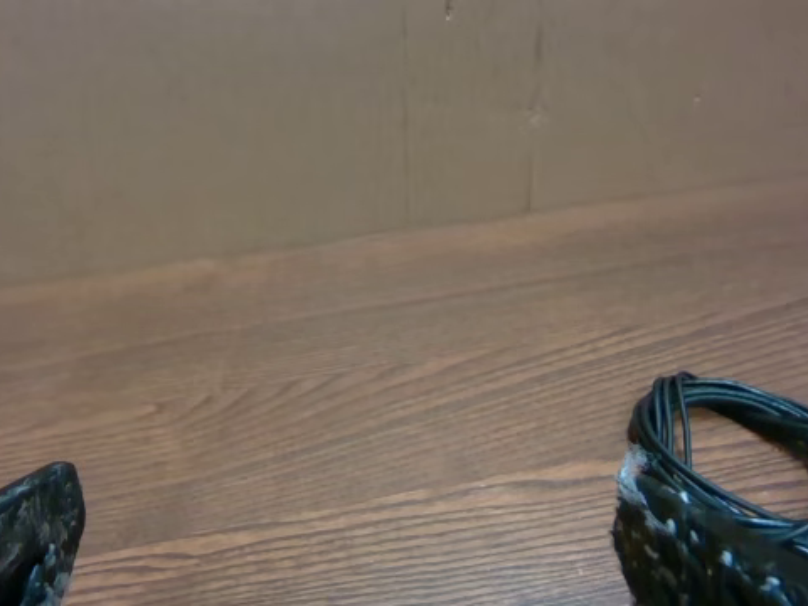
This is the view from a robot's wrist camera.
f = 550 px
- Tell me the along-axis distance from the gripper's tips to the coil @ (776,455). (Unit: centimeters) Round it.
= 17
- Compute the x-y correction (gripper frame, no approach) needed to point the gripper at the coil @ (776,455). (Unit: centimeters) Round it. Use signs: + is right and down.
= +24, +14
